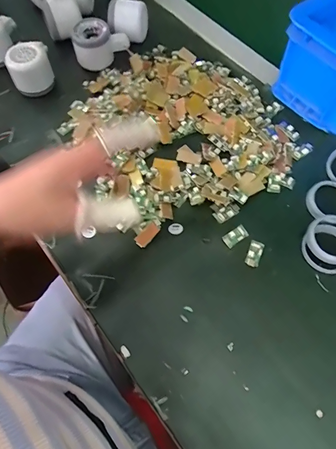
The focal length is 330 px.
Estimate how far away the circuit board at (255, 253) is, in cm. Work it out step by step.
Edges: (258, 241), (250, 266)
Actual size ≈ 3.2 cm
Apparent size = √((258 − 250)² + (266 − 241)²) = 26 px
Distance = focal length × actual size ÷ apparent size = 330 × 3.2 ÷ 26 = 40.6 cm
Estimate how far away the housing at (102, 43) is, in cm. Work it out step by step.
Edges: (72, 44), (130, 44)
Actual size ≈ 9.5 cm
Apparent size = 130 − 72 = 58 px
Distance = focal length × actual size ÷ apparent size = 330 × 9.5 ÷ 58 = 54.1 cm
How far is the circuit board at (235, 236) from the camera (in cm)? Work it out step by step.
Edges: (224, 244), (245, 229)
Actual size ≈ 3.1 cm
Apparent size = √((245 − 224)² + (244 − 229)²) = 26 px
Distance = focal length × actual size ÷ apparent size = 330 × 3.1 ÷ 26 = 39.3 cm
